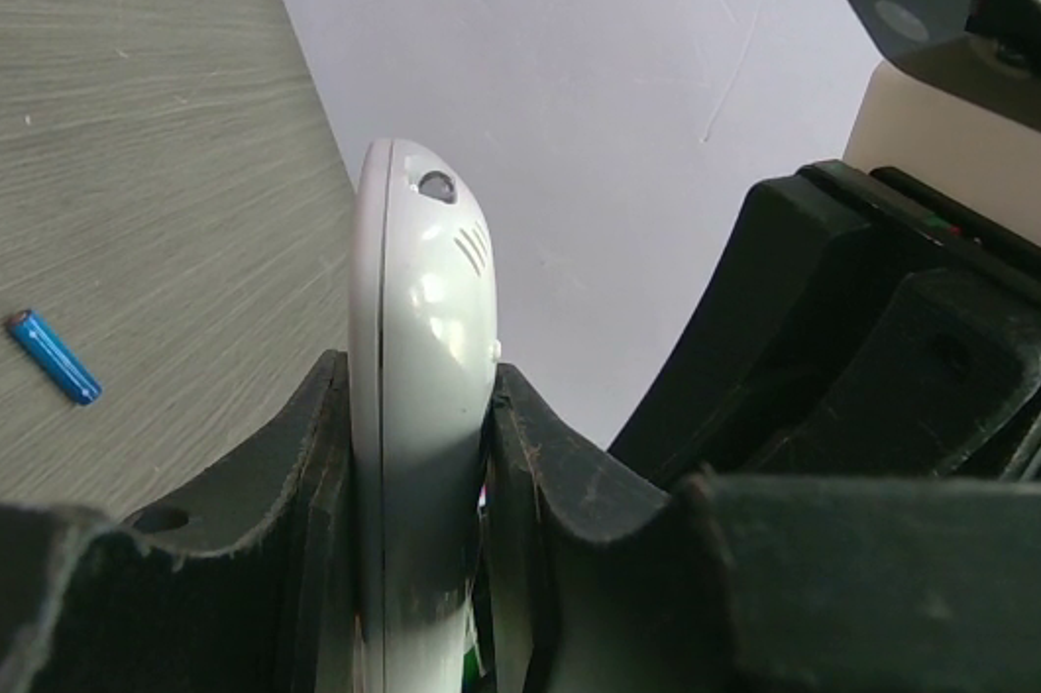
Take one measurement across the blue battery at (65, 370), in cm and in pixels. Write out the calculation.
Real span ≈ 4.4 cm
Endpoints: (16, 315), (93, 401)
Span in pixels = sqrt((93 - 16)^2 + (401 - 315)^2) = 115 px
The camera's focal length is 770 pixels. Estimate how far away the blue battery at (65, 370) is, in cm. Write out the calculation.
Depth = focal length * real span / span in pixels = 770 * 4.4 / 115 = 29.5 cm
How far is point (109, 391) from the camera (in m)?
0.319
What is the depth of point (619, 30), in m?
0.650
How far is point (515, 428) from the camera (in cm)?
10.6
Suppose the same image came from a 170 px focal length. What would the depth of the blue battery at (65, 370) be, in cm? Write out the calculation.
Depth = focal length * real span / span in pixels = 170 * 4.4 / 115 = 6.5 cm
